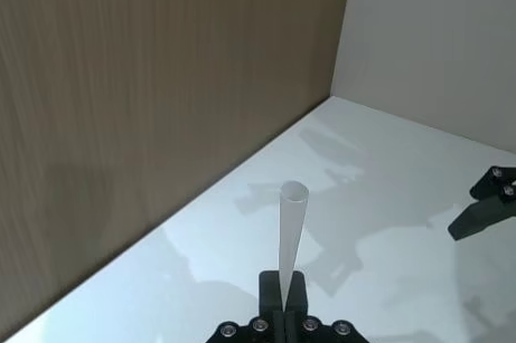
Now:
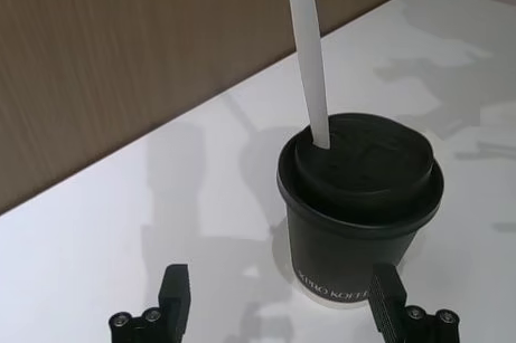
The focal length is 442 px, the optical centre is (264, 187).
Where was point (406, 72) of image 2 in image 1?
[327, 197]
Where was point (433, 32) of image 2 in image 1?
[347, 149]
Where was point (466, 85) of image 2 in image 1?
[382, 209]
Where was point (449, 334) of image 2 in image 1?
on the gripper
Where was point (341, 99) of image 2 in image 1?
[267, 235]
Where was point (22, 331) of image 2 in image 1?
out of view
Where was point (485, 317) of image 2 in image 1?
out of view
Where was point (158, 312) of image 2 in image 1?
on the gripper
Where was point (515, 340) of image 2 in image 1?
out of view
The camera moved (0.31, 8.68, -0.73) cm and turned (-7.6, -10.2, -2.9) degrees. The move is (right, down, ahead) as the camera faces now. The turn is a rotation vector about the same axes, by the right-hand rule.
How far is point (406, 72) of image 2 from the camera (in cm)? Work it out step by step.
In image 1: (327, 197)
Lens distortion: small
Corrected for the turn = (327, 197) rotated by (7.6, 10.2, 2.9) degrees = (412, 143)
Shift in y = 143 - 72 = 71 px
Pixels from centre = 143 - 187 = -44 px
Depth = (focal length × move down - pixels from centre × move ahead) / shift = (442 × 8.68 - (-44) × (-0.73)) / 71 = (3836.56 - 32.12) / 71 = 3804.44 / 71 = 53.6 cm
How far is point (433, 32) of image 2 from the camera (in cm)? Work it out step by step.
In image 1: (347, 149)
Lens distortion: small
Corrected for the turn = (347, 149) rotated by (7.6, 10.2, 2.9) degrees = (439, 92)
Shift in y = 92 - 32 = 60 px
Pixels from centre = 92 - 187 = -95 px
Depth = (focal length × move down - pixels from centre × move ahead) / shift = (442 × 8.68 - (-95) × (-0.73)) / 60 = (3836.56 - 69.35) / 60 = 3767.21 / 60 = 62.8 cm
